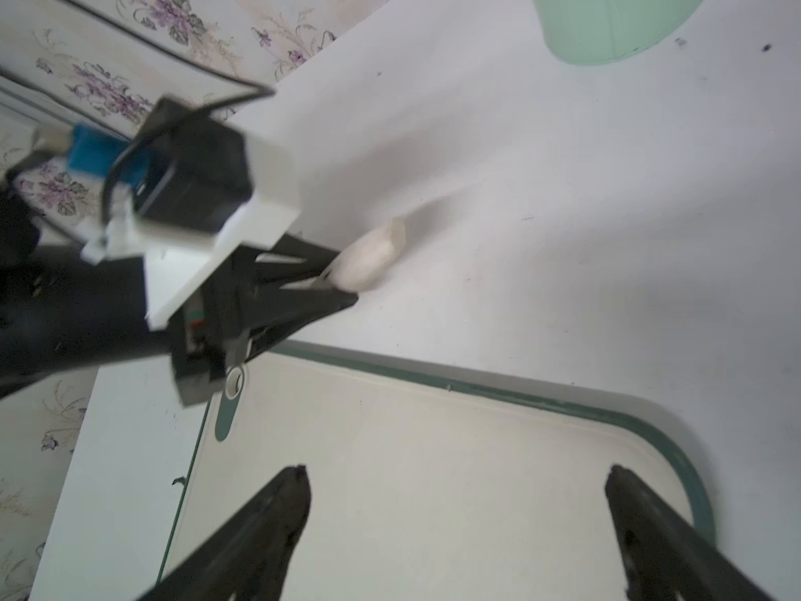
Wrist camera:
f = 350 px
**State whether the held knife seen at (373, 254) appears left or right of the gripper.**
Left.

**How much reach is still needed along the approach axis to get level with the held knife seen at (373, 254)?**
15.1 centimetres.

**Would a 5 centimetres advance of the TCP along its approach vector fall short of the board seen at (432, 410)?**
Yes.

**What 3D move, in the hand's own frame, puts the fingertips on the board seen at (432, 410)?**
Left 0.9 centimetres, then down 7.0 centimetres, then forward 9.9 centimetres.

